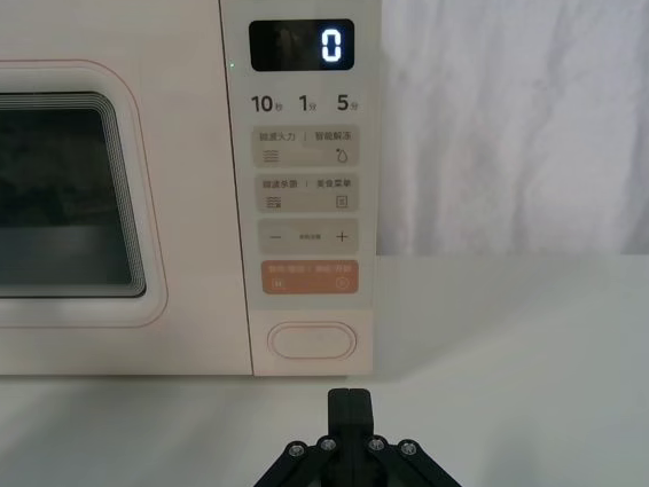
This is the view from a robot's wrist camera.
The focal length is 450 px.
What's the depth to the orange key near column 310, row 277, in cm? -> approx. 27.2 centimeters
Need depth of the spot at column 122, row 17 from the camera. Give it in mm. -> approx. 220 millimeters
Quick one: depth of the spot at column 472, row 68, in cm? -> approx. 50.8 centimeters
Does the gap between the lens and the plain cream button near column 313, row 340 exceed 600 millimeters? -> no
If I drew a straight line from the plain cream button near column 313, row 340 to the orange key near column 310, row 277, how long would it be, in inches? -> approx. 1.8 inches
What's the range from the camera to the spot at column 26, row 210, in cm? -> approx. 26.4 centimeters
